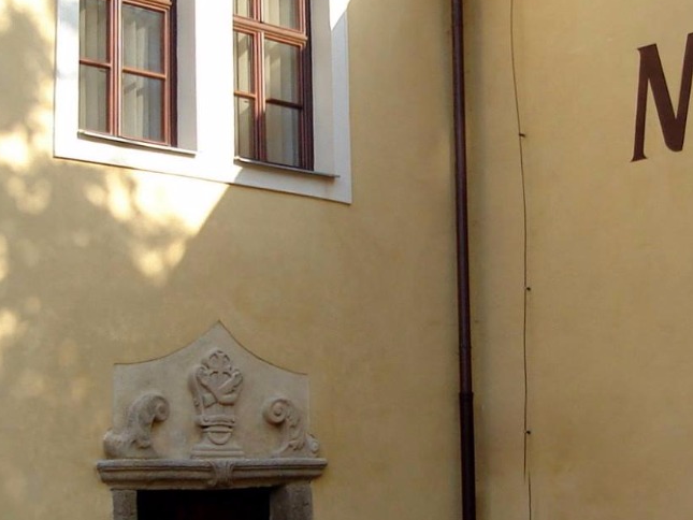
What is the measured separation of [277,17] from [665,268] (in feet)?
10.3

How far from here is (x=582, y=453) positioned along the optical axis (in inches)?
401

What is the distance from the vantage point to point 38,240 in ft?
28.4

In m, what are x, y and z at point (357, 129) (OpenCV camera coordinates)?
(0.07, -0.91, 10.57)

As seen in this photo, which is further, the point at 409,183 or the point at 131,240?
the point at 409,183

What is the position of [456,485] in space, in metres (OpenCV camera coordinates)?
(0.79, 1.61, 10.78)

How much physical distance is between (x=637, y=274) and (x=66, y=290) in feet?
12.4

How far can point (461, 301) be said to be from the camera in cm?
1086

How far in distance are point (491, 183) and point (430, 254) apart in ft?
2.29

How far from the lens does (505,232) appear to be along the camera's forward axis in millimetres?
10926

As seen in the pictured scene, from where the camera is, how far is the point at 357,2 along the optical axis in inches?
424

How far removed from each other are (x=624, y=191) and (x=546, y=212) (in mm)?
670

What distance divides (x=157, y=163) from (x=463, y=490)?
325cm

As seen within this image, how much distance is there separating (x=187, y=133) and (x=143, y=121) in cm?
29

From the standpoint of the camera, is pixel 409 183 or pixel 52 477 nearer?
pixel 52 477

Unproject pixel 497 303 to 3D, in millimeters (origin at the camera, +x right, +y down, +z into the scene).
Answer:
(1094, 316, 10918)

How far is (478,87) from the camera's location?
11257 mm

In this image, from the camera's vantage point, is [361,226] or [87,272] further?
[361,226]

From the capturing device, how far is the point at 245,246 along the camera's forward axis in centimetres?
976

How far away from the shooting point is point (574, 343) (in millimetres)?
10338

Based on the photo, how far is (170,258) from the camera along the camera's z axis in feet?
30.6
